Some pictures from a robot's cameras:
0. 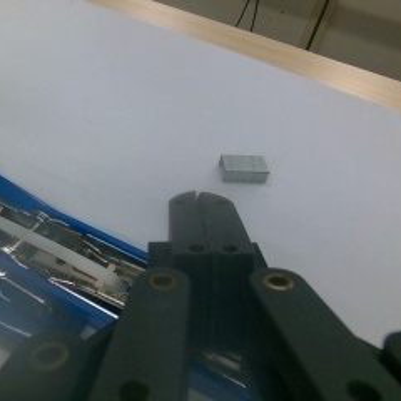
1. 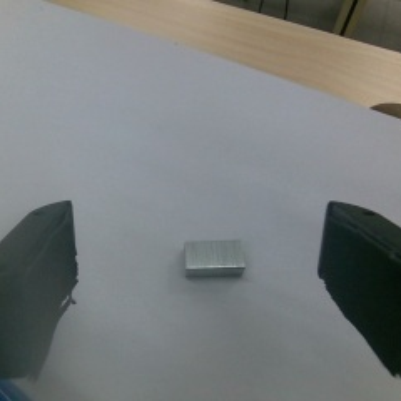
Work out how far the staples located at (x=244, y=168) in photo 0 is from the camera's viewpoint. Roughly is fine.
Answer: About 19cm from the camera.
